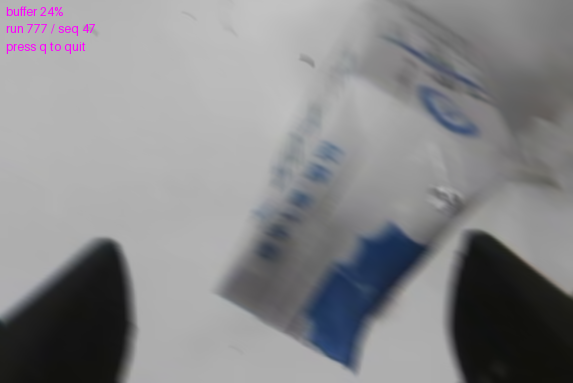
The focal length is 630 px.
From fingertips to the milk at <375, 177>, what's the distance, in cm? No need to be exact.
3 cm
